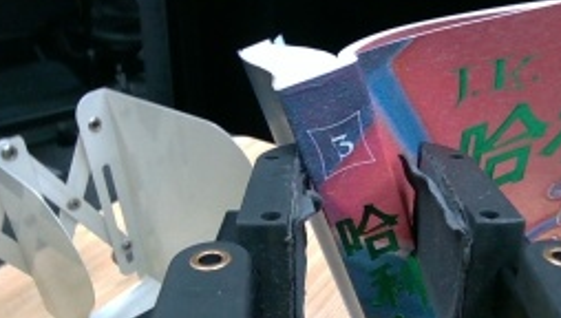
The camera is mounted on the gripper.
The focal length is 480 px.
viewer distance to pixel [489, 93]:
13.4 cm
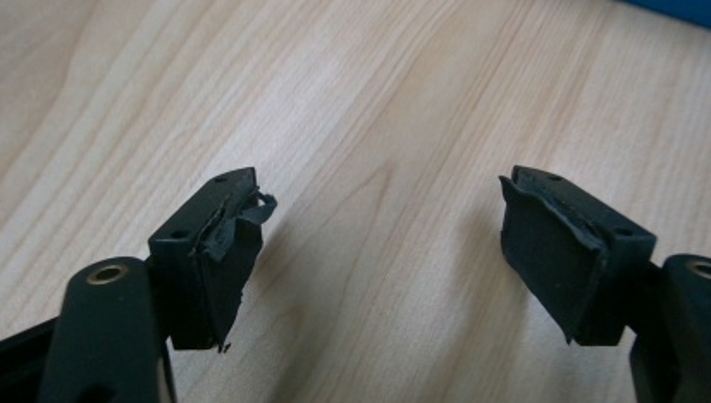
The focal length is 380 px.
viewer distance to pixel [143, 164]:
11.8 cm
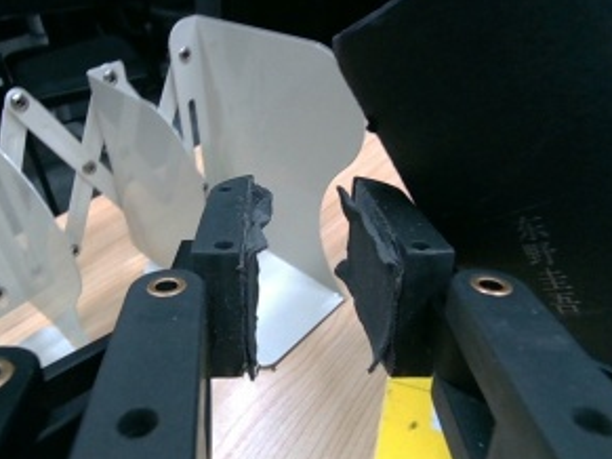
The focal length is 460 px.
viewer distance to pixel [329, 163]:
27.9 cm
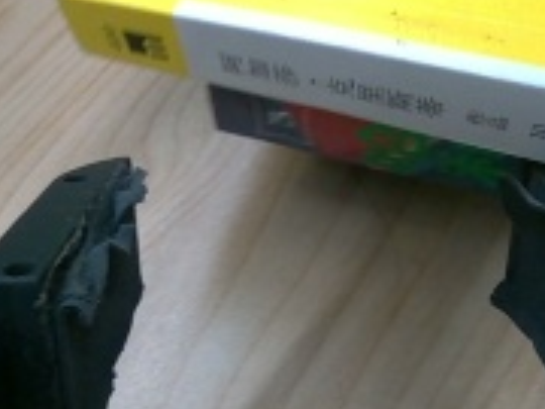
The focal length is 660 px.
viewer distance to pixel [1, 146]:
17.0 cm
